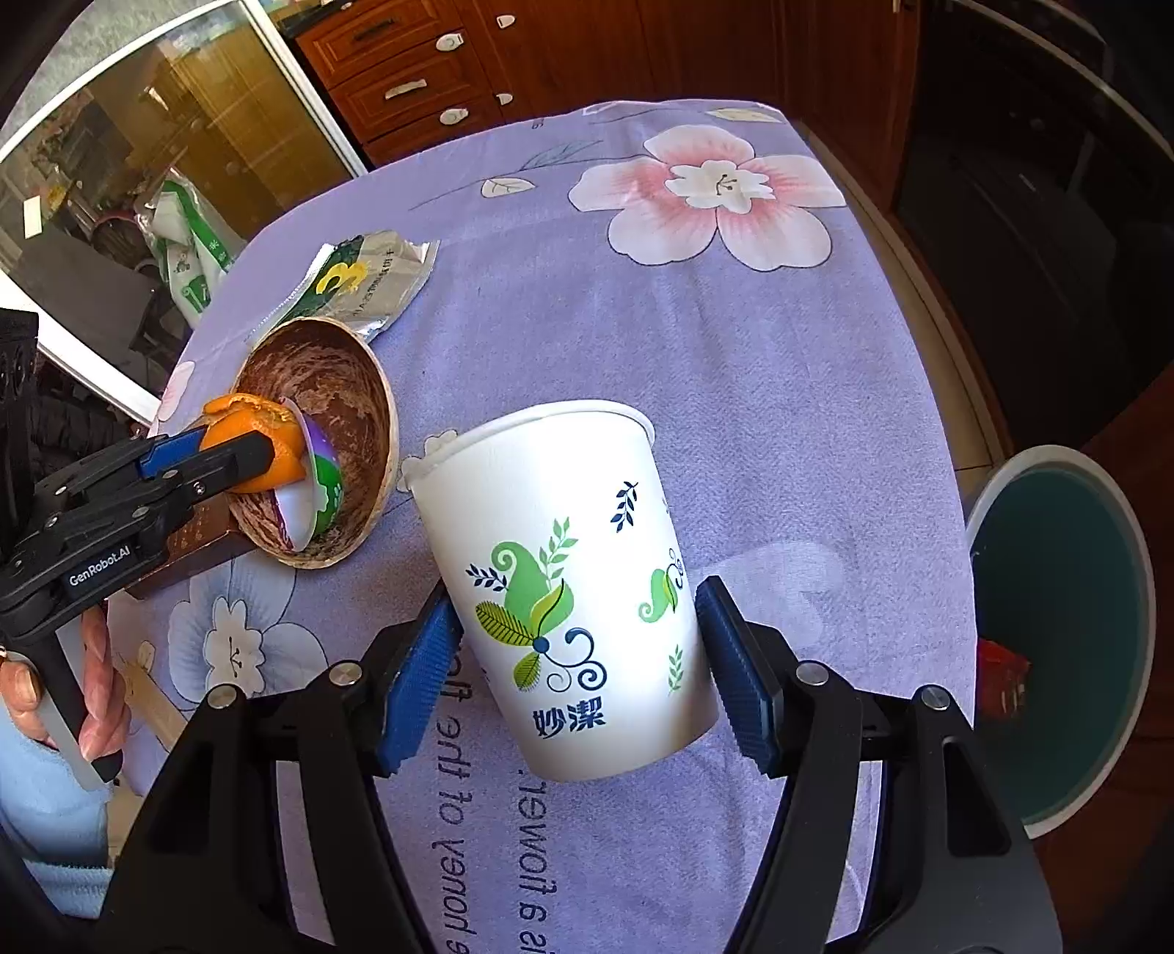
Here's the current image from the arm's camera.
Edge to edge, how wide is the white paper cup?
53 mm

